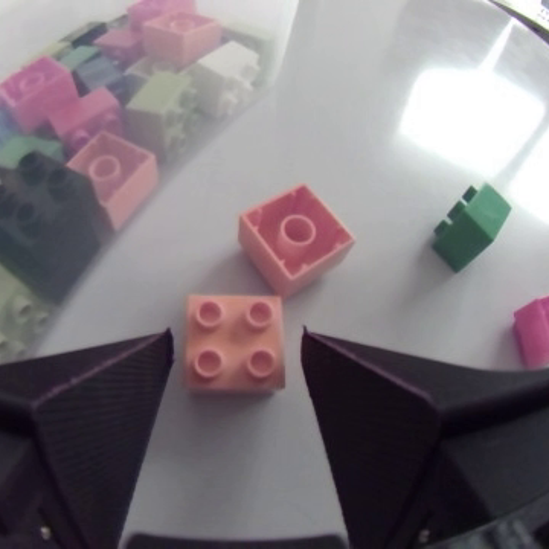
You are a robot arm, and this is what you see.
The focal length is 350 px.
Input: Could you tell me the width of the peach brick at 237,339? In cm, please. Return JSON.
Output: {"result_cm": 3.0}
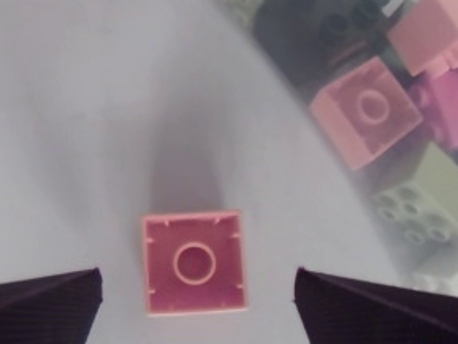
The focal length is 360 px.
Input: Could you tell me the width of the red-pink brick at 194,262? In cm, please. Return JSON.
Output: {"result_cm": 3.0}
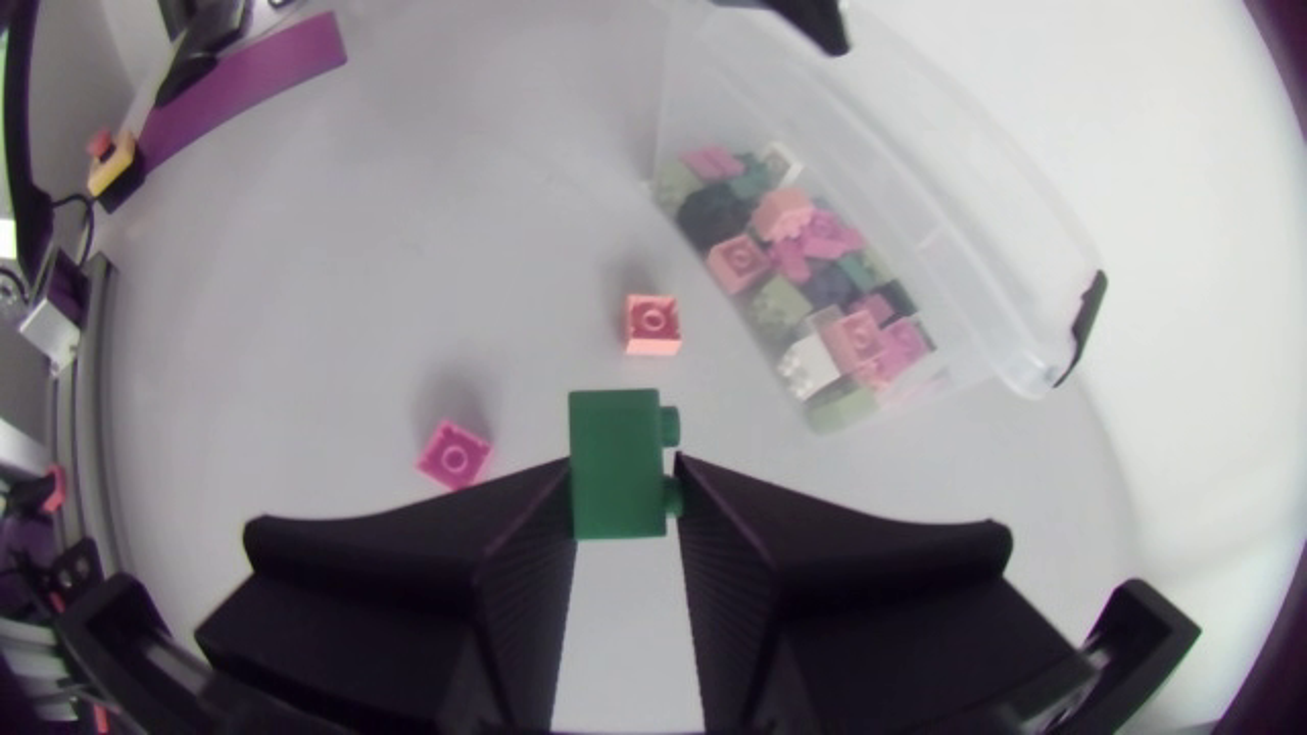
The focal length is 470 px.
Input: Could you tell me the width of the green brick at 619,468? In cm, please. Return JSON.
Output: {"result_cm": 2.0}
